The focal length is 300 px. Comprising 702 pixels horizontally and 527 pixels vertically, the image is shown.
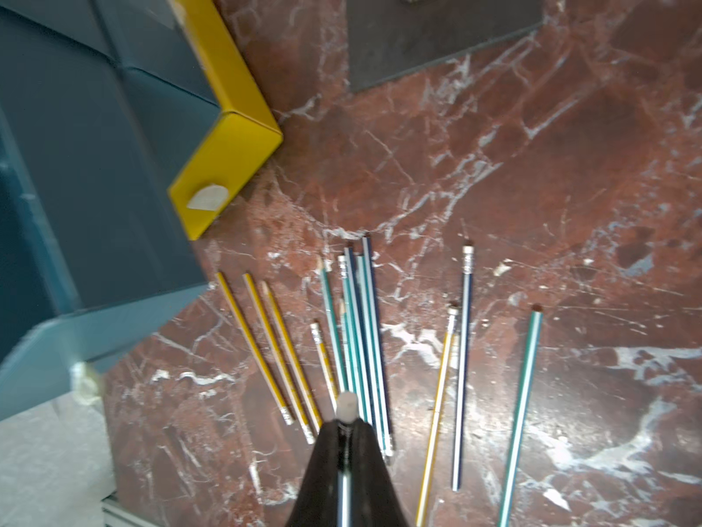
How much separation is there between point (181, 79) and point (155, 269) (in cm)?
14.8

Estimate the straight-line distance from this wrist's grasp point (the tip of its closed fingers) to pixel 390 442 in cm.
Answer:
21.1

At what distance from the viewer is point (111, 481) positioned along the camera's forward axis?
598 mm

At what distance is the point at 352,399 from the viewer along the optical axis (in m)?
0.095

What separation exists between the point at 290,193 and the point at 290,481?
30.6cm

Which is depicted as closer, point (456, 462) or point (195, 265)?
point (195, 265)

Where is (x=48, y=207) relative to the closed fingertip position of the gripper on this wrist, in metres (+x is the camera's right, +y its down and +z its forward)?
(-0.116, -0.071, 0.017)

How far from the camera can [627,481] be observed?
20.0 cm

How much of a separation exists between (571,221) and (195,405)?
1.564 feet

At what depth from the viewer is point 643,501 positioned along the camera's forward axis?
0.645ft

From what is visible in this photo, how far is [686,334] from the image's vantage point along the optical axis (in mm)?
182

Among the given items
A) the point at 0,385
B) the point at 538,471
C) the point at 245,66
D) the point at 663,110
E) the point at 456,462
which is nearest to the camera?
the point at 0,385

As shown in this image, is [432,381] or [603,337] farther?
[432,381]

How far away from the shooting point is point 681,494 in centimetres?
18.8

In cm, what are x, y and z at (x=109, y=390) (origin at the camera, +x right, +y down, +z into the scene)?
(-44.7, 21.8, 53.4)

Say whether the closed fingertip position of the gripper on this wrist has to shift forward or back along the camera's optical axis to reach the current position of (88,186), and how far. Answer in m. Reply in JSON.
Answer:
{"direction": "forward", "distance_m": 0.033}

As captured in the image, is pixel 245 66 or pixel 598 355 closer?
pixel 598 355

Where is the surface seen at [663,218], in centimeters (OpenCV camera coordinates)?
(18.9, -2.6, 18.3)

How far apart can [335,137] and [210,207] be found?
15.4 centimetres

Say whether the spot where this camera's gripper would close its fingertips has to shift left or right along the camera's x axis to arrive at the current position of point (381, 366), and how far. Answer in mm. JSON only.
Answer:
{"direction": "right", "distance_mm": 29}

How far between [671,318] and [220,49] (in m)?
0.405

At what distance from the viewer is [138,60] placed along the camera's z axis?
18.1 centimetres

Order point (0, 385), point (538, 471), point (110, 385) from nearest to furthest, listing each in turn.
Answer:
point (0, 385) → point (538, 471) → point (110, 385)

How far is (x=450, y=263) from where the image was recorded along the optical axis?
24.2 cm

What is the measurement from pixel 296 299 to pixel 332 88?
0.647ft

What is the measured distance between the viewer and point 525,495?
22.8cm

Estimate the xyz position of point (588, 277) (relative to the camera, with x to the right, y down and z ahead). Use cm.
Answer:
(15.9, 0.9, 20.2)
